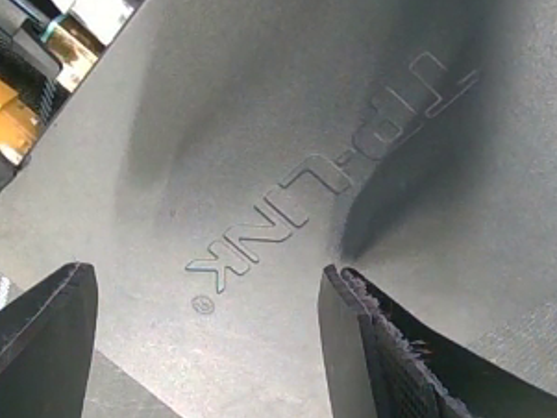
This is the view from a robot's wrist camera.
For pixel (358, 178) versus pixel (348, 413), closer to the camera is pixel (348, 413).
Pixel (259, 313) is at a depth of 6.6 in.
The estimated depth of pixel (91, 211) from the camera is 6.4 in.
